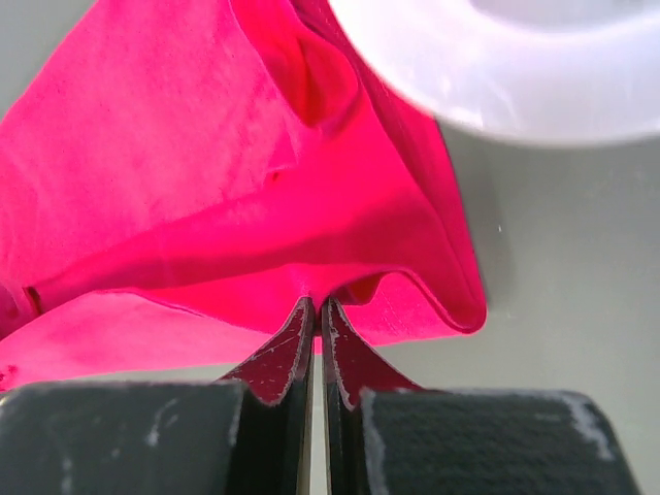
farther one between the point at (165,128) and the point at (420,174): the point at (165,128)
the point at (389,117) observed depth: 16.6 cm
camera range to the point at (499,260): 17.1 cm
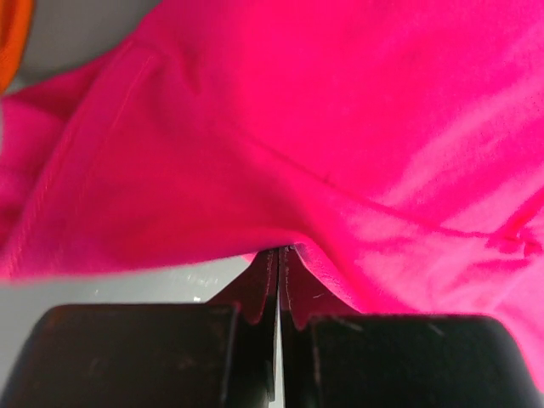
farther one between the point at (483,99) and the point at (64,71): the point at (483,99)
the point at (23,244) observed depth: 13.0 cm
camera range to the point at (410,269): 17.3 cm
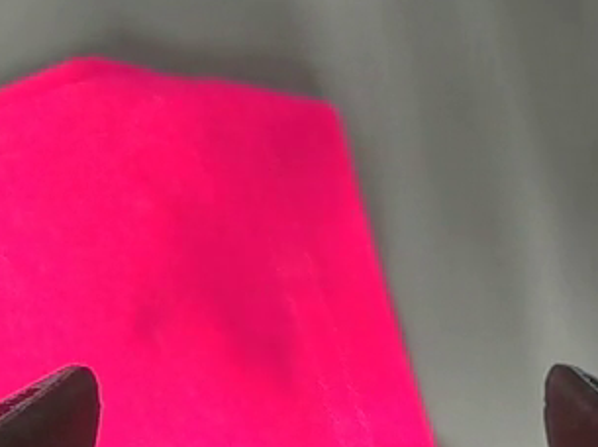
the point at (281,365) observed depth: 17.1 cm
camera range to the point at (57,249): 16.6 cm
